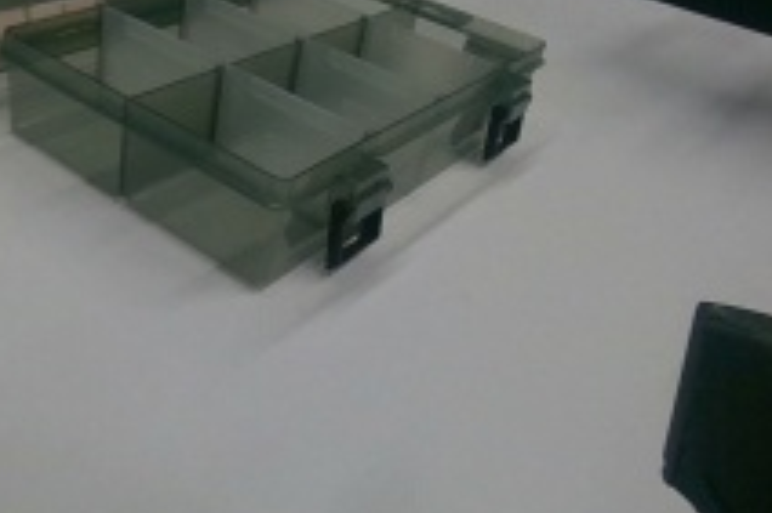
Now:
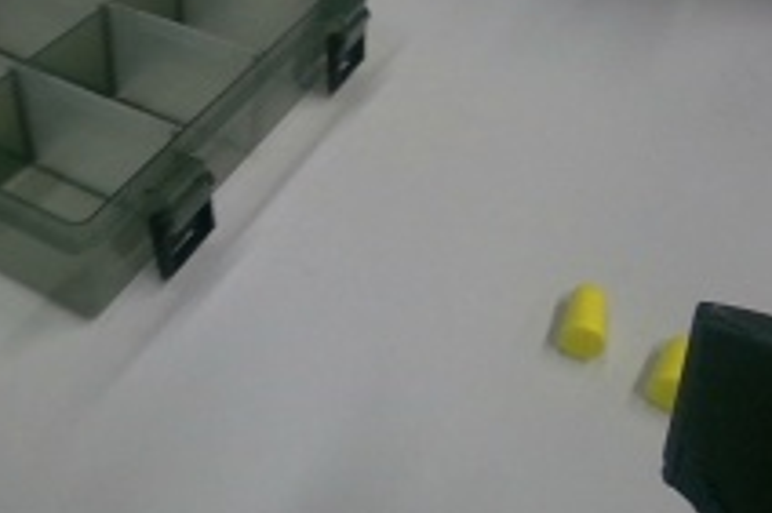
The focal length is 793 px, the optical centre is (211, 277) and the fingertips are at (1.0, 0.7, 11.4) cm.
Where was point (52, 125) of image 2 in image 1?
[241, 124]
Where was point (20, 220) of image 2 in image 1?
[226, 172]
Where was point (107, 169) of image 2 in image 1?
[289, 162]
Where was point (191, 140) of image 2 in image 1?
[378, 146]
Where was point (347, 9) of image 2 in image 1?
[514, 87]
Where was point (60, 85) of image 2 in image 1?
[261, 84]
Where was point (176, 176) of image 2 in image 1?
[360, 173]
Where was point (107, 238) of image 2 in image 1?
[295, 210]
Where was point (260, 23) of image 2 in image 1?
[437, 80]
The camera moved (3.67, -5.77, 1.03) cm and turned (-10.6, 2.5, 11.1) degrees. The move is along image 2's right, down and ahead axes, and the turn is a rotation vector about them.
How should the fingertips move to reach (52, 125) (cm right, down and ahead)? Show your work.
Match in image 1: (241, 124)
Lens distortion: small
With the camera's turn undone = (241, 124) rotated by (10.6, -2.5, -11.1) degrees = (161, -35)
Disparity in y = -35 - 125 = -160 px
Pixels from centre = -35 - 277 = -312 px
Depth = (focal length × move down - pixels from centre × move ahead) / disparity = (793 × (-5.77) - (-312) × 1.03) / (-160) = (-4575.61 - (-321.36)) / (-160) = -4254.25 / (-160) = 26.6 cm
Right of the camera = (x - centre x) × depth / focal length = (52 - 211) × 26.6 / 793 = -5.3 cm
Down from the camera = (y - centre y) × depth / focal length = (125 - 277) × 26.6 / 793 = -5.1 cm
Offset = (right, down, depth) - fingertips = (-5.3, -5.1, 26.6) - (1.0, 0.7, 11.4) = (-6.3, -5.8, 15.2) cm
Would the fingertips close on that exact spot? no
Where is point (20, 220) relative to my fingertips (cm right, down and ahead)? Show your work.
Match in image 1: (226, 172)
Lens distortion: small
With the camera's turn undone = (226, 172) rotated by (10.6, -2.5, -11.1) degrees = (155, 20)
Disparity in y = 20 - 220 = -200 px
Pixels from centre = 20 - 277 = -257 px
Depth = (focal length × move down - pixels from centre × move ahead) / disparity = (793 × (-5.77) - (-257) × 1.03) / (-200) = (-4575.61 - (-264.71)) / (-200) = -4310.9 / (-200) = 21.6 cm
Right of the camera = (x - centre x) × depth / focal length = (20 - 211) × 21.6 / 793 = -5.2 cm
Down from the camera = (y - centre y) × depth / focal length = (220 - 277) × 21.6 / 793 = -1.6 cm
Offset = (right, down, depth) - fingertips = (-5.2, -1.6, 21.6) - (1.0, 0.7, 11.4) = (-6.2, -2.3, 10.2) cm
Would the fingertips close on that exact spot? no
